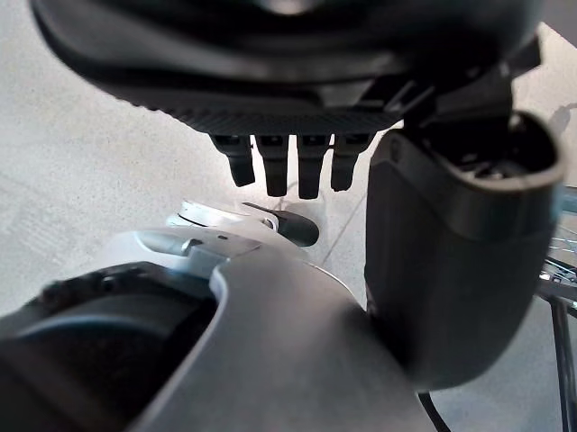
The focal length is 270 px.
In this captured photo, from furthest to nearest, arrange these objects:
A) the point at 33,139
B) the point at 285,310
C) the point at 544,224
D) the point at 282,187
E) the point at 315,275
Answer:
the point at 33,139, the point at 282,187, the point at 315,275, the point at 285,310, the point at 544,224

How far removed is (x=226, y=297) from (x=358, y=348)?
0.125 ft

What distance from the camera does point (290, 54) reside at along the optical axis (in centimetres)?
4.6

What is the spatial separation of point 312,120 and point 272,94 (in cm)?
1.7

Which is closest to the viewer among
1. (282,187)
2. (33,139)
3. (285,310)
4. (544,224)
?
(544,224)

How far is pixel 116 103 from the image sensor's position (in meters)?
0.556

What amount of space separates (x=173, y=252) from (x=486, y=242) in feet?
0.364

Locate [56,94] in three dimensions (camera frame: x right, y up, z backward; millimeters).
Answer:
(-498, 262, -549)

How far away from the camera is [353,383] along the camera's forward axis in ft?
0.209

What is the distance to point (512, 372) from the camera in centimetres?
59.8

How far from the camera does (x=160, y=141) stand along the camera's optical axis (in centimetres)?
56.7

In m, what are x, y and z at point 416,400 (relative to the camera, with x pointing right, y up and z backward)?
(0.029, -0.044, -0.068)

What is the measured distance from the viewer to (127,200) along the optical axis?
574 mm

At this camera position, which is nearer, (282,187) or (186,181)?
(282,187)

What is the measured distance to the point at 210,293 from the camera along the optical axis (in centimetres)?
7.3

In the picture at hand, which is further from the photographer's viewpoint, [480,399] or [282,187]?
[480,399]

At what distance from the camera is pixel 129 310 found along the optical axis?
4.9 centimetres

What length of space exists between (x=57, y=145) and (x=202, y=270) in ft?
2.199

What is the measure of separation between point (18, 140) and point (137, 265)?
0.731 metres

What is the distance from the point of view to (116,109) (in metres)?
0.557

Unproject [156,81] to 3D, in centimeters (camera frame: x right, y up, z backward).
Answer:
(-2.6, 2.6, -5.0)

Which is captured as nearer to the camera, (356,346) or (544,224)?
(544,224)

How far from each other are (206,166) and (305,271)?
1.750ft
